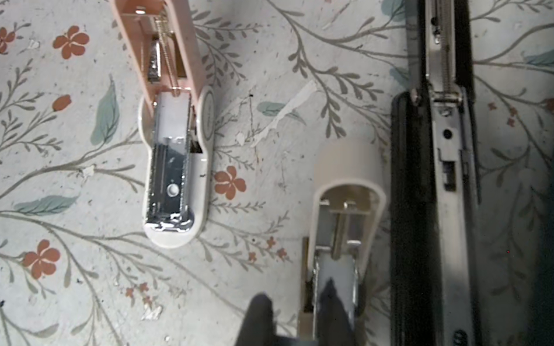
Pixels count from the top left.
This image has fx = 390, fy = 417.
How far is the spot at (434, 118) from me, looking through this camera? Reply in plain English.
It's 153 millimetres away.

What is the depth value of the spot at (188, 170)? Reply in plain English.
Roughly 172 millimetres from the viewpoint.

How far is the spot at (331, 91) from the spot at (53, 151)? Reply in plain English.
roughly 134 millimetres

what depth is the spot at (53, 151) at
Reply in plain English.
About 193 millimetres from the camera.

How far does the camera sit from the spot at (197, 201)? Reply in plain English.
Somewhere near 178 millimetres.

